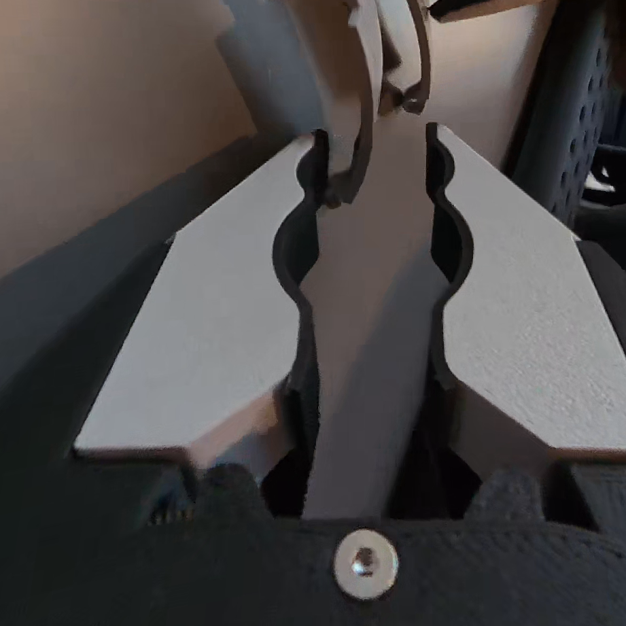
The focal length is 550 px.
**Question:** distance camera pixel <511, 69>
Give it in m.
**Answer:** It's roughly 0.236 m from the lens.

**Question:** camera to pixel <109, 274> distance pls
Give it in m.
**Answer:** I'd estimate 0.114 m.

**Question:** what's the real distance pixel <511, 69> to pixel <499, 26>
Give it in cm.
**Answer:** Roughly 2.5 cm in a straight line.

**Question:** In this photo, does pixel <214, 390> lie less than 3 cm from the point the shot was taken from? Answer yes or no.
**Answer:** No.

